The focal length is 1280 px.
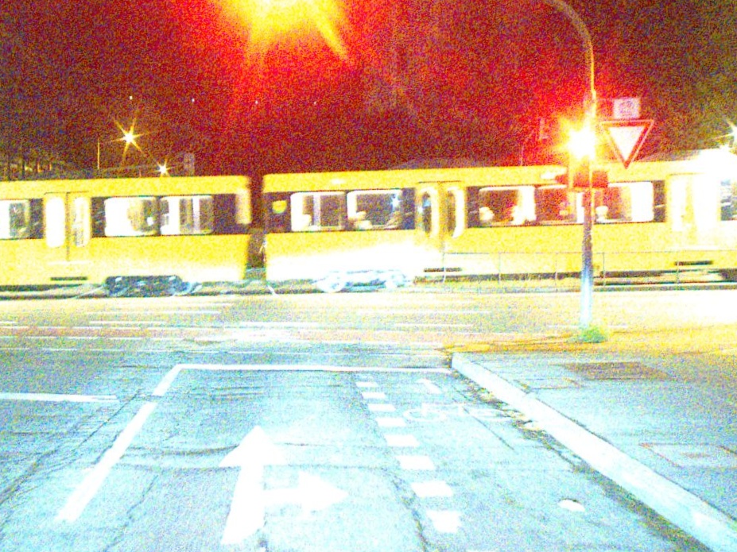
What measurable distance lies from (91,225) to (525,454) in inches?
1198

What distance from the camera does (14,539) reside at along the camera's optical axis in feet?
21.2

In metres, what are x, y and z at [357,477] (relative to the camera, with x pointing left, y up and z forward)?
(0.08, -1.24, 8.34)

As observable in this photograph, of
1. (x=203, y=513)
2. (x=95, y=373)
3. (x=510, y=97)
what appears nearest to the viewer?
(x=203, y=513)

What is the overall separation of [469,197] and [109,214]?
11537mm

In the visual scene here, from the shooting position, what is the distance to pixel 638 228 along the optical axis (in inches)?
1485

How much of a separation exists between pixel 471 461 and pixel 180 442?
2350 mm

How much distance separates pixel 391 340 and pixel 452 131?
181ft

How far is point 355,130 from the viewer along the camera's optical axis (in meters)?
70.7

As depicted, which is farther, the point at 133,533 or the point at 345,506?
the point at 345,506

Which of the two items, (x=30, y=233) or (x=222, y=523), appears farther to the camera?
(x=30, y=233)

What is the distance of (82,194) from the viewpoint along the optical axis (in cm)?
3819

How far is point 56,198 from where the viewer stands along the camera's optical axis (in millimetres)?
38158

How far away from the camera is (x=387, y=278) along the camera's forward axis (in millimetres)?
38191

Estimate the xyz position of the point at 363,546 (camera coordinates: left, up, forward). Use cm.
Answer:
(3, -129, 649)

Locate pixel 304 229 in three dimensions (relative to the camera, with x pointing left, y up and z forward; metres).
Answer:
(1.89, 1.31, 38.03)

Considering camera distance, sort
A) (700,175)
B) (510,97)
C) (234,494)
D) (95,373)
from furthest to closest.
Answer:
(510,97)
(700,175)
(95,373)
(234,494)

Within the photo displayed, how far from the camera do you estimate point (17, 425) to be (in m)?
10.4

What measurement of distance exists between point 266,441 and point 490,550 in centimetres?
354

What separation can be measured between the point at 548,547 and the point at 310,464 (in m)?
2.61

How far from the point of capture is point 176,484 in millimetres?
8015

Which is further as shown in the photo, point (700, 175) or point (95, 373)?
point (700, 175)

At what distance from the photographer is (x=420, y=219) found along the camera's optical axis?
37.9 metres
